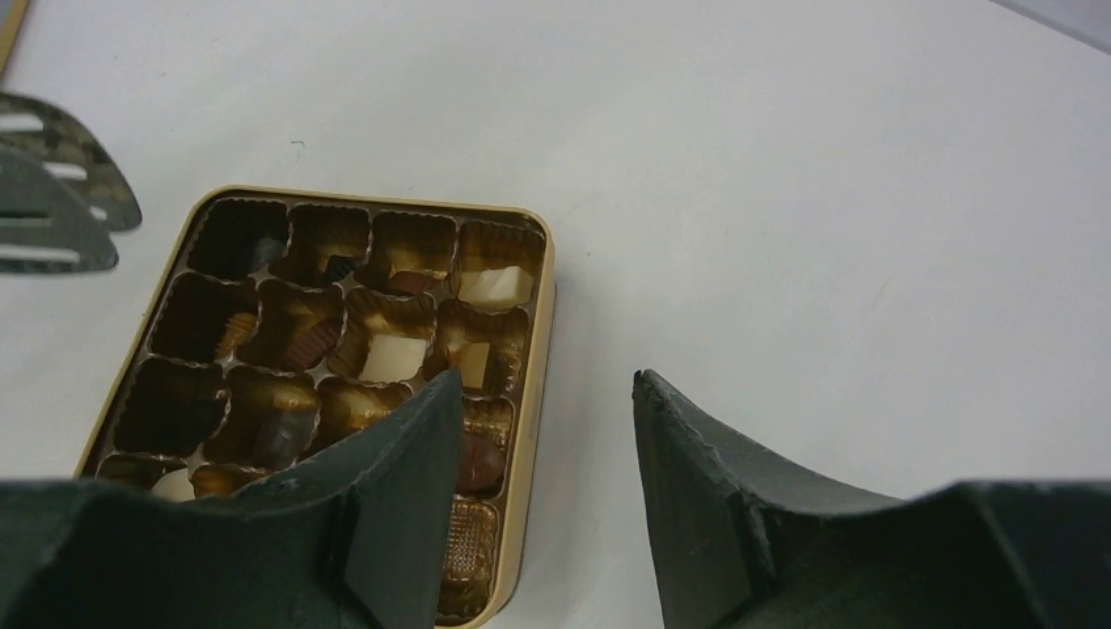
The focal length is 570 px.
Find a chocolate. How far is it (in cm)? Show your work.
Position in the image: (484, 459)
Edges: (477, 490), (486, 439)
Apparent size = sqrt((486 - 477)^2 + (490 - 439)^2) = 52 px
Physical size: about 2.2 cm
Depth = focal length * physical size / apparent size = 570 * 2.2 / 52 = 24.1 cm
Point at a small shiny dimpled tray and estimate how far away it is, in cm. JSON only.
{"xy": [333, 295], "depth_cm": 26.3}
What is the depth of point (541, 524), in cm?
26.7
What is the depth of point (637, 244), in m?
0.324
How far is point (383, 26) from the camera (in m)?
0.399
